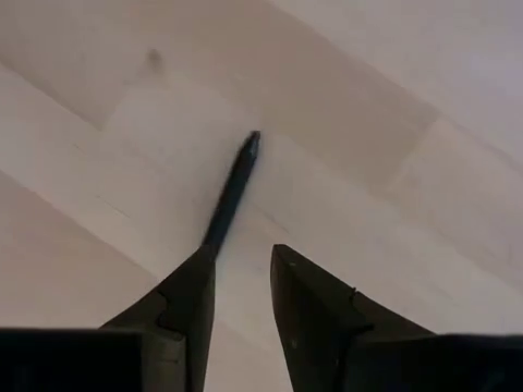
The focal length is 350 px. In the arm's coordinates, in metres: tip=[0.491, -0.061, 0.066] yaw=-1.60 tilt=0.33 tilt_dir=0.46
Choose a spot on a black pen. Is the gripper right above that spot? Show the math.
Black pen: at (231, 194)
Going straight down, the gripper lands at: (255, 228)
Error right in the image ≈ -0.013 m
Error up in the image ≈ 0.018 m
Image right, in the arm's axes = (cos(yaw), sin(yaw)) = (cos(-1.60), sin(-1.60)) = (-0.029, -1.000)
Image up, in the arm's axes = (-sin(yaw), cos(yaw)) = (1.000, -0.029)
Move = error right · image right + error up · image up = -0.013 · (-0.029, -1.000) + 0.018 · (1.000, -0.029) = (0.018, 0.012) m
Goal = tip + move = (0.491, -0.061) + (0.018, 0.012) = (0.509, -0.049) m
Length of the move = √(0.018² + 0.012²) = 0.022 m
Lined up (within 0.02 m)? 0.022 ≥ 0.02, so no
